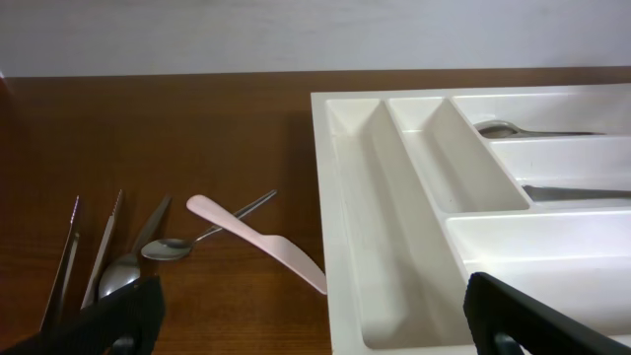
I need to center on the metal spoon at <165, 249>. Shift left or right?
left
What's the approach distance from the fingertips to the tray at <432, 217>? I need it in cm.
14.9 centimetres
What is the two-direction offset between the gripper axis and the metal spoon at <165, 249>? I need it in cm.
left by 13.2 centimetres, then down by 10.7 centimetres
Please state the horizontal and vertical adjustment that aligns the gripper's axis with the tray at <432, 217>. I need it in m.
right by 0.095 metres, then down by 0.071 metres
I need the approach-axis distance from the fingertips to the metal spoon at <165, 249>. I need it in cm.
15.2 centimetres
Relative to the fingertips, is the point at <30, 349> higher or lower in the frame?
lower
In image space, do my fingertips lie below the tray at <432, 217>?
yes
